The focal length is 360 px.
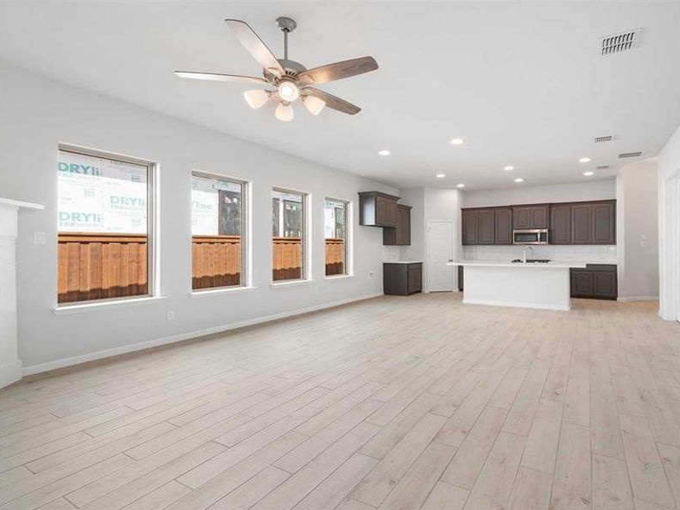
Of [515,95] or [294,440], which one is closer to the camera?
[294,440]

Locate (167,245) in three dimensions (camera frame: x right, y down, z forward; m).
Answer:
(-2.14, -0.12, 4.84)

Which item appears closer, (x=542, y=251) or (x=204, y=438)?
(x=204, y=438)

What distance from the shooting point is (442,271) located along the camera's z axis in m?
9.66

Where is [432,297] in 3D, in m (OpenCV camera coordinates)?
(2.31, 1.04, 8.51)

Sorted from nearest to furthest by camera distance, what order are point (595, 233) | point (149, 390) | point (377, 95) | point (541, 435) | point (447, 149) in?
point (541, 435) < point (149, 390) < point (377, 95) < point (447, 149) < point (595, 233)

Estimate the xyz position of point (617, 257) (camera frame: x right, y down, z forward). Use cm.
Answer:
(651, 6, 765)

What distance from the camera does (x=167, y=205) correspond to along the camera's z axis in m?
4.82

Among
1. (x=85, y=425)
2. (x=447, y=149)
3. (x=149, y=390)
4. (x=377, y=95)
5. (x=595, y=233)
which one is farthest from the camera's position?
(x=595, y=233)

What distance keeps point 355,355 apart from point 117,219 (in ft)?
10.6

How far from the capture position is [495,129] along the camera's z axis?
483 centimetres

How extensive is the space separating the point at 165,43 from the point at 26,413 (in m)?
3.02

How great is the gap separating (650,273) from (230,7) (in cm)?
925

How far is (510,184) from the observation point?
885 cm

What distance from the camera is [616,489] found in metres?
1.59

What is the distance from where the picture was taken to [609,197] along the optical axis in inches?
316

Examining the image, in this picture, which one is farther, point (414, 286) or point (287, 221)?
point (414, 286)

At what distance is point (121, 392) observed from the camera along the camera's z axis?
3238 mm

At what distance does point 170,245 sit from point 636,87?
5674mm

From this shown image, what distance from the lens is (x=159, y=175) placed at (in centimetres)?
475

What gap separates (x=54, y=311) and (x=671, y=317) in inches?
321

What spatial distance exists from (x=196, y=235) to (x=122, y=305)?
4.39ft

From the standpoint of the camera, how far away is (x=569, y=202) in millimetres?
8536
